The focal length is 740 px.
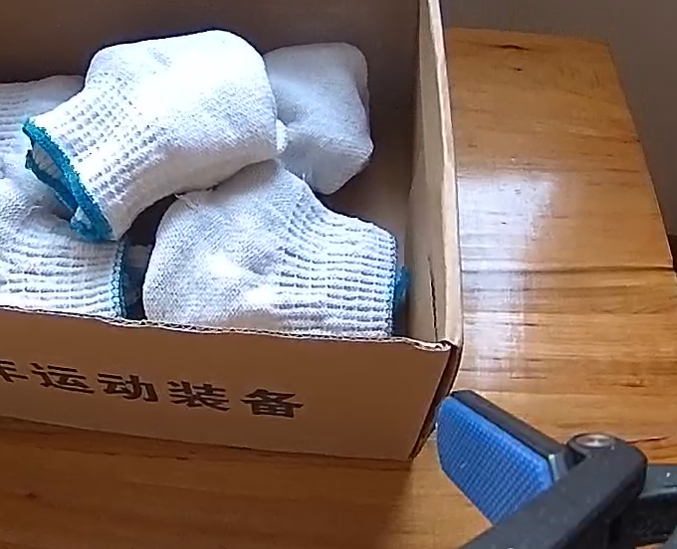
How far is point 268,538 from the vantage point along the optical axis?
0.990ft

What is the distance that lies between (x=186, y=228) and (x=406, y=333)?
111 millimetres

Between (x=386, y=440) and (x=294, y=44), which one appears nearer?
(x=386, y=440)

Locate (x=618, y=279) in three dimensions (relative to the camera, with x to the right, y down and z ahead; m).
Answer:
(0.152, 0.005, 0.379)

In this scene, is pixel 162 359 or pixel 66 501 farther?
pixel 66 501

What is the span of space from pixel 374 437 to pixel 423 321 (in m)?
0.051

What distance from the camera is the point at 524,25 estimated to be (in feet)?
2.244

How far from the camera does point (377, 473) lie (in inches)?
12.54

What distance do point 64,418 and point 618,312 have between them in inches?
10.96

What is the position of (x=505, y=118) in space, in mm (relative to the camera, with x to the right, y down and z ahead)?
(104, -93, 438)

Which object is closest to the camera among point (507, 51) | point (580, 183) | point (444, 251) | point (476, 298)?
point (444, 251)

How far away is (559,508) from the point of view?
3.06 inches

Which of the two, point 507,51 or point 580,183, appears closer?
point 580,183

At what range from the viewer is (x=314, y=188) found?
1.241 feet

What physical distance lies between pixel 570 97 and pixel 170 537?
0.349 meters

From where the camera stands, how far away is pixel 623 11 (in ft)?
2.180

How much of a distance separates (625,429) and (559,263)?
3.81 inches

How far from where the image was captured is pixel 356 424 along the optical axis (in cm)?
28.6

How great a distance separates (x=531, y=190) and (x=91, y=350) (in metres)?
0.263

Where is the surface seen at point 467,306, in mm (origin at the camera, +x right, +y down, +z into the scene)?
(65, 17, 367)

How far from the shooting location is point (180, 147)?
1.019 ft

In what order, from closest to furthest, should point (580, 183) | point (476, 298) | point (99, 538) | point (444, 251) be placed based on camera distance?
point (444, 251) → point (99, 538) → point (476, 298) → point (580, 183)

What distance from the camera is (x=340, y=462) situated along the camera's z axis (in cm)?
32.1
